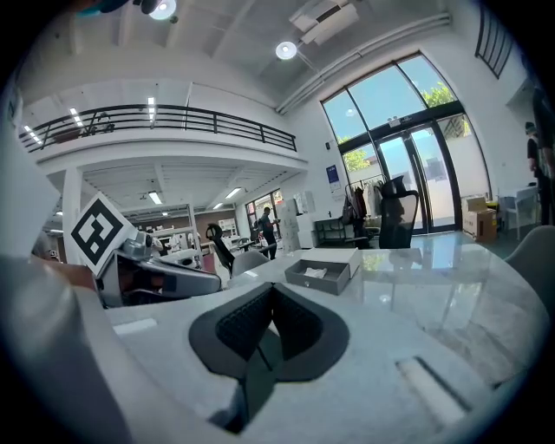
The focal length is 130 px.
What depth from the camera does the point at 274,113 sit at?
3821 mm

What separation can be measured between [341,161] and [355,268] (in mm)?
3493

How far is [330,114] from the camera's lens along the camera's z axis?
3202mm

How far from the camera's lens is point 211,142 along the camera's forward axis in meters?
2.123

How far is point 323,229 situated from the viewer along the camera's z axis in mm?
3641

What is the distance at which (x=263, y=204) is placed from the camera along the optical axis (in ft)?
18.075

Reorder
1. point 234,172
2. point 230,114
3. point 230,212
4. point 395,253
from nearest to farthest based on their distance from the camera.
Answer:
1. point 395,253
2. point 230,114
3. point 234,172
4. point 230,212

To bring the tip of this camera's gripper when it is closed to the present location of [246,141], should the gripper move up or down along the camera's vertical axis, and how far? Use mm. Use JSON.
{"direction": "up", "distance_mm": 1765}

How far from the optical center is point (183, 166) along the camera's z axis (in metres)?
2.568

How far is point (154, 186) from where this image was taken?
8.956 feet

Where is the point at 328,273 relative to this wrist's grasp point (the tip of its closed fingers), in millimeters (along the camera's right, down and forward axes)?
(230, 175, 403)

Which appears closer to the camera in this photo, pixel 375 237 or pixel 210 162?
pixel 210 162

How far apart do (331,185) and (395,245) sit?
282.5 cm

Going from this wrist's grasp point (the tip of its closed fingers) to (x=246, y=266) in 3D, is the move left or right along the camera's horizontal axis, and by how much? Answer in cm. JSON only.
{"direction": "left", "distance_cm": 22.9}

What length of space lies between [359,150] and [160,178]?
5024 mm

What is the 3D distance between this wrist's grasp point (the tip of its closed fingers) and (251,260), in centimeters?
103.5

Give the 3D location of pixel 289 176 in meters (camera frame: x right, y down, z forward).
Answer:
(0.477, -1.514, 4.437)

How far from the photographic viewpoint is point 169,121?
1.848m

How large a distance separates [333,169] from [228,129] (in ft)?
9.431

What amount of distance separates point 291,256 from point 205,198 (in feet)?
16.688

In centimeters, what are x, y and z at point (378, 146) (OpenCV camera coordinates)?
(255.9, -183.2, 250.9)

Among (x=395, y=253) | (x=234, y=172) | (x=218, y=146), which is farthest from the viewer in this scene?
(x=234, y=172)

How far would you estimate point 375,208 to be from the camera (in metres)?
2.419

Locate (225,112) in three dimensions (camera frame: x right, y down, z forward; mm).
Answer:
(-1273, -2715, 2642)

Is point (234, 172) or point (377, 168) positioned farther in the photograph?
point (234, 172)

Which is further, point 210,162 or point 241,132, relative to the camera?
point 241,132

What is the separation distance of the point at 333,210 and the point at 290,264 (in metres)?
3.139
